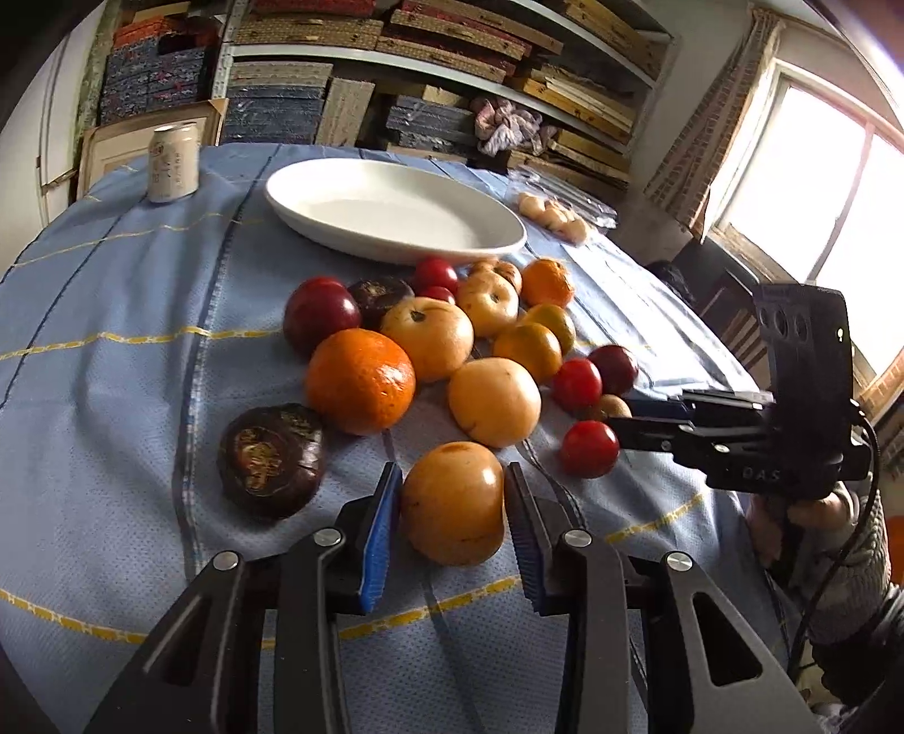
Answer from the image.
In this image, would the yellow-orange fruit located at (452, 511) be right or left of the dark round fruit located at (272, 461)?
right
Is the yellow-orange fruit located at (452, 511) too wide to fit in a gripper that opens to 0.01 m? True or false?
True
